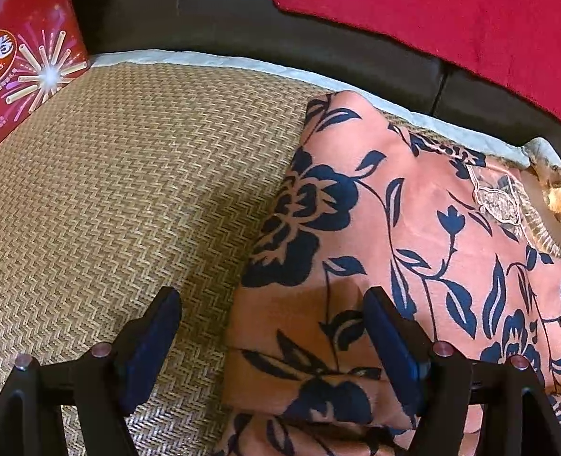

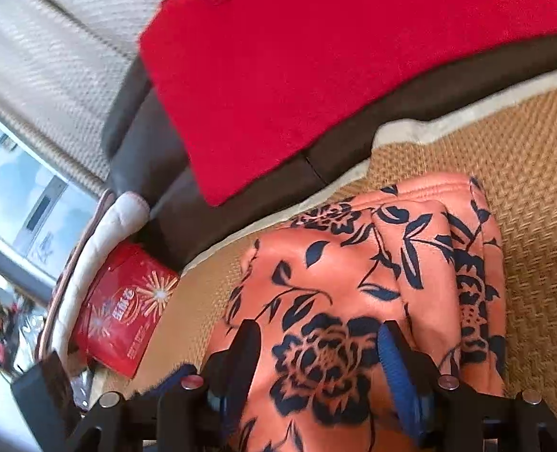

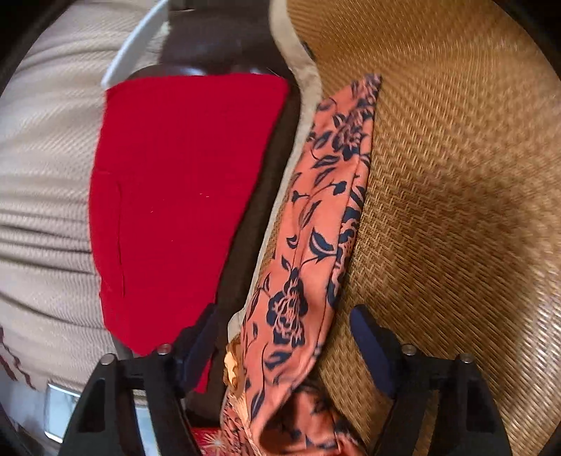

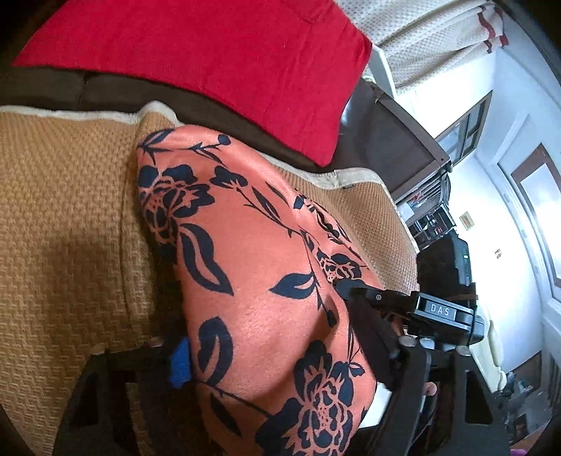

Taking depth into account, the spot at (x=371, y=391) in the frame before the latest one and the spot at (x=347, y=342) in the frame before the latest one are 4.2 cm apart.
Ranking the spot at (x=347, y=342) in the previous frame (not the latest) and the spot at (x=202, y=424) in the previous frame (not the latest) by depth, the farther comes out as the spot at (x=202, y=424) in the previous frame (not the latest).
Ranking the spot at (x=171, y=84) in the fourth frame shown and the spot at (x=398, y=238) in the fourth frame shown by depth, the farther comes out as the spot at (x=398, y=238) in the fourth frame shown.
